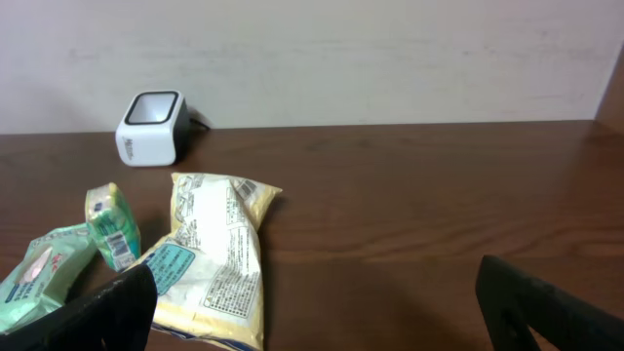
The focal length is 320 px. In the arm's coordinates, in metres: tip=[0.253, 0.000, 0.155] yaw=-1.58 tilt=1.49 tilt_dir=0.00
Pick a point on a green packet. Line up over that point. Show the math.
Green packet: pixel (35, 286)
Spot straight below the gripper: below the picture
Offset right in the picture ≈ -0.236 m
Offset up in the picture ≈ 0.116 m
Picture right, in the arm's axes = (cos(yaw), sin(yaw)) = (cos(-1.58), sin(-1.58)) = (-0.009, -1.000)
Picture up, in the arm's axes = (-sin(yaw), cos(yaw)) = (1.000, -0.009)
Move = offset right · picture right + offset up · picture up = -0.236 · (-0.009, -1.000) + 0.116 · (1.000, -0.009) = (0.118, 0.235) m
Goal = tip + move = (0.253, 0.000) + (0.118, 0.235) = (0.371, 0.235) m
Length of the move = √(0.118² + 0.235²) = 0.263 m
Lined up before moving (within 0.02 m)? 0.263 ≥ 0.02, so no
